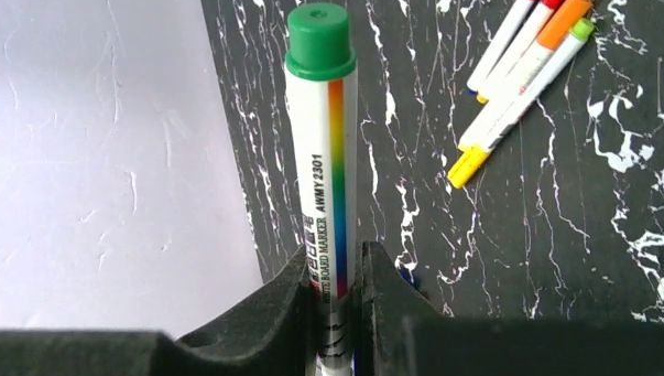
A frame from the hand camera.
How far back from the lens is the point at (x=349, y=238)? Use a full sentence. The camera's distance to the point at (x=349, y=238) comes out to 0.104 m.
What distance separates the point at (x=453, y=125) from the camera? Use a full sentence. Seen from the camera, the point at (x=453, y=125) lies at a depth of 0.338 m.
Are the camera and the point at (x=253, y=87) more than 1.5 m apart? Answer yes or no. no
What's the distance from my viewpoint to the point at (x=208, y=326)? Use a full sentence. The range from the camera to the point at (x=208, y=326) is 0.080 m.
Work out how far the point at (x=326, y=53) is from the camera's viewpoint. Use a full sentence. From where the picture was taken, the point at (x=326, y=53) is about 0.076 m away.
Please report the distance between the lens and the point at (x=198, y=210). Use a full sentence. The camera is separated from the point at (x=198, y=210) by 0.738 m.
